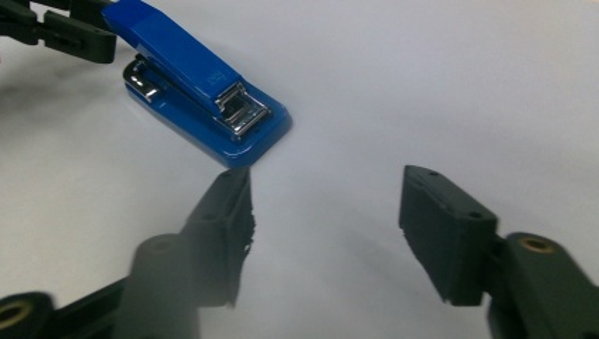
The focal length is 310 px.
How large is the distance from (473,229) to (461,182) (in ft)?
0.302

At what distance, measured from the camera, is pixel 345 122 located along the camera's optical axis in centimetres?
18.0

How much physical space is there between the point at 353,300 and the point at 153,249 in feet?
0.295

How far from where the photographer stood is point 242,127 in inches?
6.57

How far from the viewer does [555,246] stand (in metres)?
0.063

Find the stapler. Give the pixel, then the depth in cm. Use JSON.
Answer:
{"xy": [204, 78], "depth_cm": 16.7}

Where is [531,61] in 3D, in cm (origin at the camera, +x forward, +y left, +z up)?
(18.9, -14.5, 6.7)

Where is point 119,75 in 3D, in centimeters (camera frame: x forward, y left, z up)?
(23.5, 13.8, 7.2)

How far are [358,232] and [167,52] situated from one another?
143 mm

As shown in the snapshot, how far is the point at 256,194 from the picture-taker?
0.162 m

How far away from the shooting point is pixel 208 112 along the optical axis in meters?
0.174

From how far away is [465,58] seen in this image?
19.8 centimetres

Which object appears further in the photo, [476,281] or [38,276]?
[38,276]

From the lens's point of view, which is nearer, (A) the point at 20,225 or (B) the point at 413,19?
(A) the point at 20,225

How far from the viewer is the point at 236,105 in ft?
0.559

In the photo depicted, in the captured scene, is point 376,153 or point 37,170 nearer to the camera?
point 376,153

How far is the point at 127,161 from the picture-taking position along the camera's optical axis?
0.185m

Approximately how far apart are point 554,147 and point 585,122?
2.6 cm
